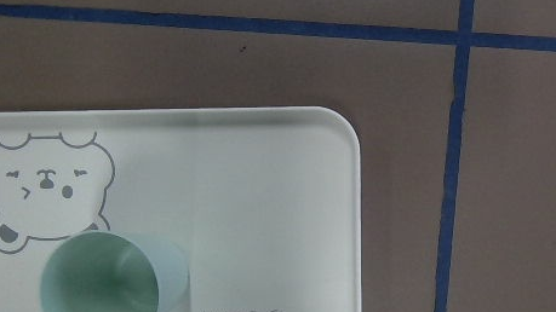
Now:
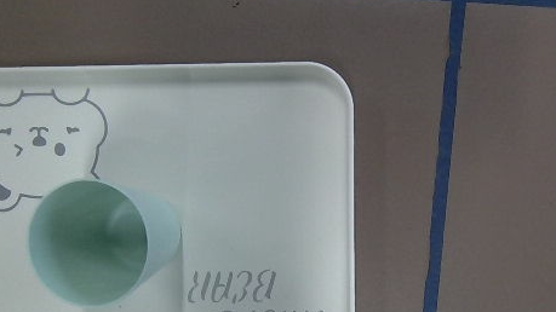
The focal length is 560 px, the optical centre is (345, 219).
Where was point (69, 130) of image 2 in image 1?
[77, 172]
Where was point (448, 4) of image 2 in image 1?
[453, 48]
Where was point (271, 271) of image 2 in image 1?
[279, 311]
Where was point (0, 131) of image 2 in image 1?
[8, 174]
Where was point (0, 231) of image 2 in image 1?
[7, 273]
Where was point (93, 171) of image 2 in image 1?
[101, 213]
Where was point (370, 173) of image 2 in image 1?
[376, 214]
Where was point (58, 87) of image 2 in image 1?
[66, 131]
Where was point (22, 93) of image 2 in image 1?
[29, 137]
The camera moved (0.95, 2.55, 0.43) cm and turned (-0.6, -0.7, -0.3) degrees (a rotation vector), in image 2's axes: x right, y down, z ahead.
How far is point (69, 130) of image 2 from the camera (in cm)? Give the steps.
Same point in image 1: (77, 172)
Lens distortion: small
Corrected for the turn = (77, 172) rotated by (0.6, 0.7, 0.3) degrees = (85, 165)
Shift in y = 165 − 130 = 35 px
Pixels from centre = 165 − 219 = -54 px
Depth = (focal length × move down − pixels from centre × move ahead) ÷ shift = (560 × 2.55 − (-54) × 0.43) ÷ 35 = (1428 − (-23.22)) ÷ 35 = 1451.22 ÷ 35 = 41.5 cm
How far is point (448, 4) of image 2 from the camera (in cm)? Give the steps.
Same point in image 1: (453, 48)
Lens distortion: small
Corrected for the turn = (453, 48) rotated by (0.6, 0.7, 0.3) degrees = (461, 42)
Shift in y = 42 − 4 = 38 px
Pixels from centre = 42 − 219 = -177 px
Depth = (focal length × move down − pixels from centre × move ahead) ÷ shift = (560 × 2.55 − (-177) × 0.43) ÷ 38 = (1428 − (-76.11)) ÷ 38 = 1504.11 ÷ 38 = 39.6 cm
